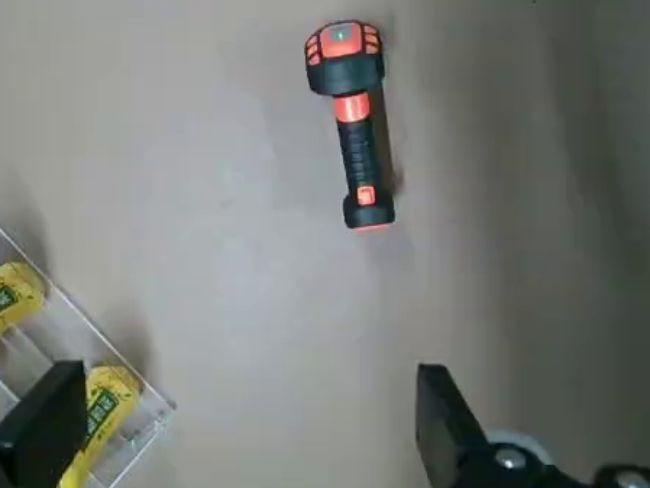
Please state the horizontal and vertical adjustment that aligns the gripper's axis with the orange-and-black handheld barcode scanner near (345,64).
Right: 5.5 cm, up: 11.7 cm.
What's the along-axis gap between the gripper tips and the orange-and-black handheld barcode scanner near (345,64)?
36.2 cm.
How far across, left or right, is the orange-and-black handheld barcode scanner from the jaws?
Right: 5.5 cm.
